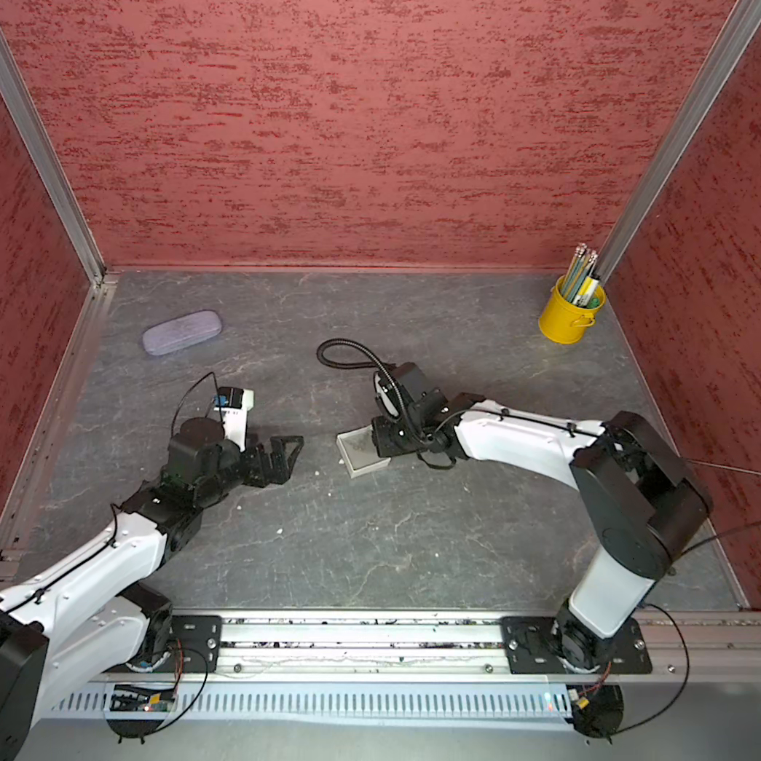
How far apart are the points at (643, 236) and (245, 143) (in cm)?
85.4
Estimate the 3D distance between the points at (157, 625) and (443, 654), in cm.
40.2
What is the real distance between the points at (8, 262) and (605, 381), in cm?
114.8
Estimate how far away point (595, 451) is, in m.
0.50
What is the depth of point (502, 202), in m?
1.11
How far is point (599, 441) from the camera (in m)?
0.52
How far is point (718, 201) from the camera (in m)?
0.90
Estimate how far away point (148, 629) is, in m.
0.64
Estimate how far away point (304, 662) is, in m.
0.74
